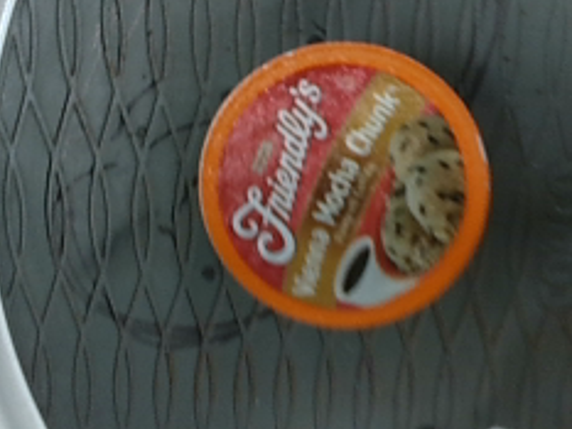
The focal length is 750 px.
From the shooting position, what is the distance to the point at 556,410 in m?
0.18

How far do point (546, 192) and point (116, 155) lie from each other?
0.330 feet

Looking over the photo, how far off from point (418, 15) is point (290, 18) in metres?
0.03

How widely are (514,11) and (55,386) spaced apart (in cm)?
14.2

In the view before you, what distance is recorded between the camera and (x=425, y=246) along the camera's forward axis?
13.1 centimetres

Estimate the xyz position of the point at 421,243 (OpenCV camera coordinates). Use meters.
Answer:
(0.024, 0.005, 0.131)

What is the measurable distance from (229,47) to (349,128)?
0.05 m

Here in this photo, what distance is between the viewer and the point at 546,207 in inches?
6.79

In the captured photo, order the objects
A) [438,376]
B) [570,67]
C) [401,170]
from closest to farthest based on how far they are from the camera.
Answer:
[401,170], [570,67], [438,376]

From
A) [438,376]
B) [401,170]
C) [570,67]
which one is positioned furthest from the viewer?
[438,376]

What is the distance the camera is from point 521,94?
0.17 metres

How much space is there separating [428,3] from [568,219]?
6.0 centimetres

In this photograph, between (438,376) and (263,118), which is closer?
(263,118)

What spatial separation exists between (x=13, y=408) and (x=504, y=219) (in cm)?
12.8

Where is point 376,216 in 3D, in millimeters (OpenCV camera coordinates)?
(16, 0, 130)

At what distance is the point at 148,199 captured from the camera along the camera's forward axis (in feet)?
0.59

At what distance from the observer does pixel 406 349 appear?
0.18 meters

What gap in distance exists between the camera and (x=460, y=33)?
164 millimetres

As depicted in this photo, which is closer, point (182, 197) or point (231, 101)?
point (231, 101)

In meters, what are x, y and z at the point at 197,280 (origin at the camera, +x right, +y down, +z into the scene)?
(-0.021, 0.016, 0.185)

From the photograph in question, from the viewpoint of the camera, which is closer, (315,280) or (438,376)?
(315,280)

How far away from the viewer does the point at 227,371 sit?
19.0cm

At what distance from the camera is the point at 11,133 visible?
0.18 metres
